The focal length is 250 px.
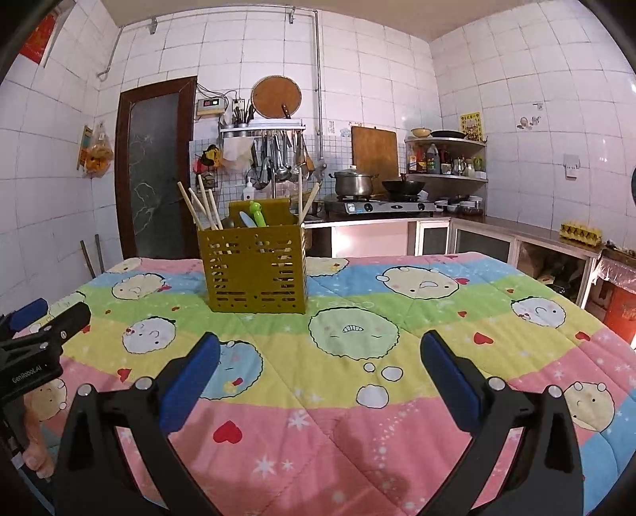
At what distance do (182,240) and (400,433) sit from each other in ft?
5.782

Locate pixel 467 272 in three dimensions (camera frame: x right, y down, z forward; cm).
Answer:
(30.5, 2.4, 43.7)

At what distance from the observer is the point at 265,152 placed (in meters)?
1.505

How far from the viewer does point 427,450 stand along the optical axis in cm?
12.4

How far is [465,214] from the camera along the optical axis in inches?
63.40

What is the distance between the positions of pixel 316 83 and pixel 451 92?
1373 mm

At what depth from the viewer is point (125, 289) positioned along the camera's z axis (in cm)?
40.1

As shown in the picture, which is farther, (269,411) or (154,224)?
(154,224)

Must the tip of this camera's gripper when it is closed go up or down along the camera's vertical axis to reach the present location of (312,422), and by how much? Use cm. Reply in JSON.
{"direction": "down", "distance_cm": 9.3}

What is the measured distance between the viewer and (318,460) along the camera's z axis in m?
0.129

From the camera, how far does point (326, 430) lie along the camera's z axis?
15.6cm

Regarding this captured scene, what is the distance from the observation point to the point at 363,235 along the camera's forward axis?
54.76 inches

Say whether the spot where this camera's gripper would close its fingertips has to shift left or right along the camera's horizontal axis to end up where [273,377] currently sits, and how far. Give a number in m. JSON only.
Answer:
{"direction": "left", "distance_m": 0.046}

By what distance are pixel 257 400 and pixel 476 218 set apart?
1770 millimetres

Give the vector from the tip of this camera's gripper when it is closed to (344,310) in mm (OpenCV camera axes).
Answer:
(36, 35, 211)

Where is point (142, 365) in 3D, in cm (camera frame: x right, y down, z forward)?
(-20.5, 12.3, 21.2)

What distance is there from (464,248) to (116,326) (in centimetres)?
176.4

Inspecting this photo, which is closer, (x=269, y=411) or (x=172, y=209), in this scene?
(x=269, y=411)

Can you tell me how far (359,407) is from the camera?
17.9 centimetres

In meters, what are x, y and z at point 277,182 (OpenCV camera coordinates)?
(-0.275, -0.524, 1.568)

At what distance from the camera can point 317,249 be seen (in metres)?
1.374

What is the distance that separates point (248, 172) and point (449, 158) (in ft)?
5.401

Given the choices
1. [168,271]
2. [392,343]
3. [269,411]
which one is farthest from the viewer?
[168,271]

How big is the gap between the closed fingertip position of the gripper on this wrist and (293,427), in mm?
102

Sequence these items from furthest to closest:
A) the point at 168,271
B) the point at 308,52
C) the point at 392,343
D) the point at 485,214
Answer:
the point at 485,214 → the point at 308,52 → the point at 168,271 → the point at 392,343

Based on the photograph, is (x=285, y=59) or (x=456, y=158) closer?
(x=285, y=59)

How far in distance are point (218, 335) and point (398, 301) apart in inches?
10.30
